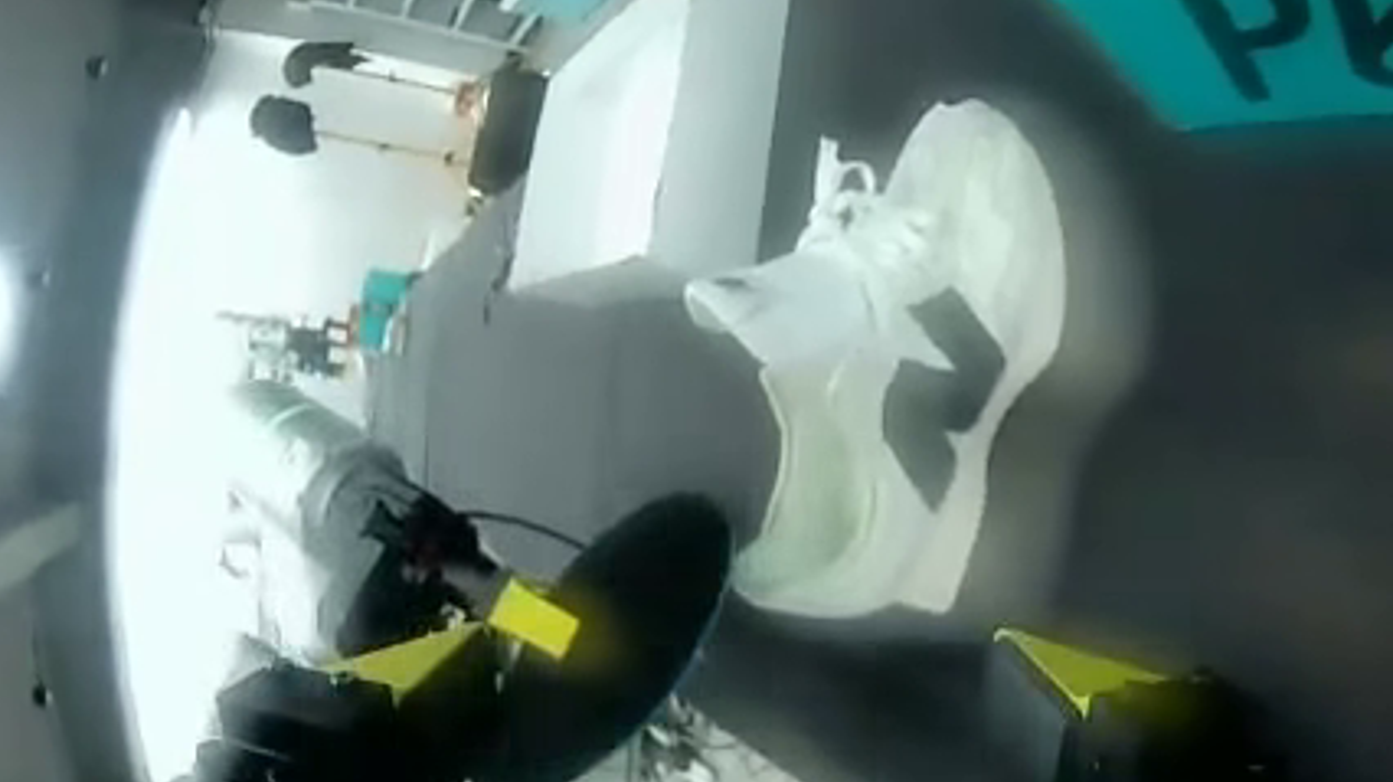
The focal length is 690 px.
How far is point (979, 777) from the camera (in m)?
0.332
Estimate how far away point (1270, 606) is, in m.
0.223
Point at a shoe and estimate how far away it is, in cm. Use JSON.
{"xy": [907, 325], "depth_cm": 31.5}
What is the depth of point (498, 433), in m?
1.131
